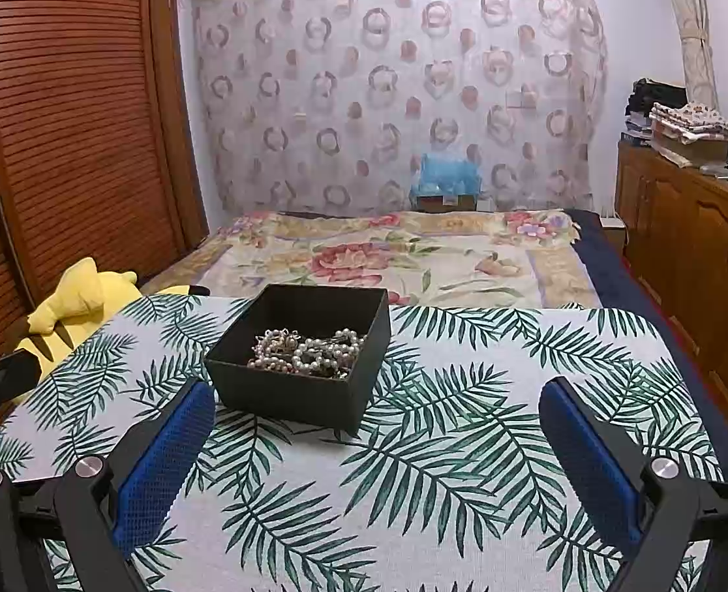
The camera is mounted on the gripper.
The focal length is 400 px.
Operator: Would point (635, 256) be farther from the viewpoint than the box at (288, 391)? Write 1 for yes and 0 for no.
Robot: 1
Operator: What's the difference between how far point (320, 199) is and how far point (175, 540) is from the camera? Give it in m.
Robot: 2.06m.
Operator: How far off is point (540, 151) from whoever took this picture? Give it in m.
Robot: 1.89m.
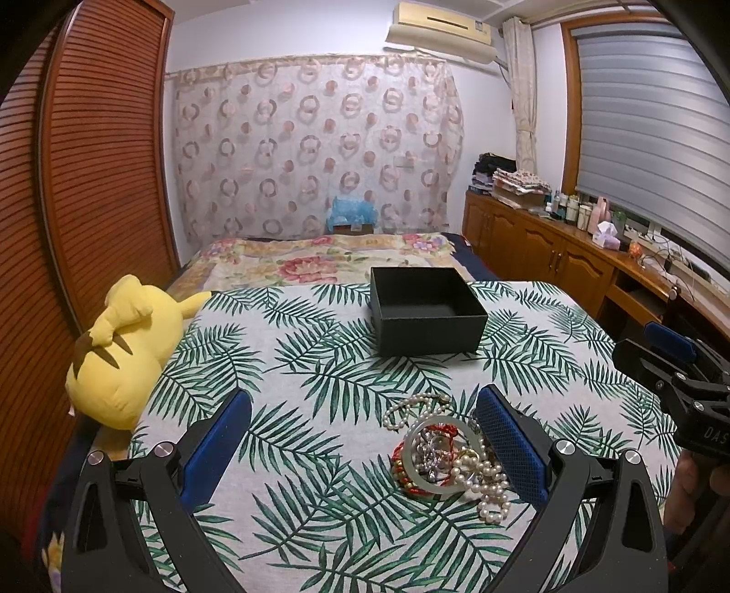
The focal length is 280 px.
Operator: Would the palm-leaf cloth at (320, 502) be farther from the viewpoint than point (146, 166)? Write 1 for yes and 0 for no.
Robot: 0
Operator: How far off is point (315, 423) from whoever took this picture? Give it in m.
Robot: 0.25m.
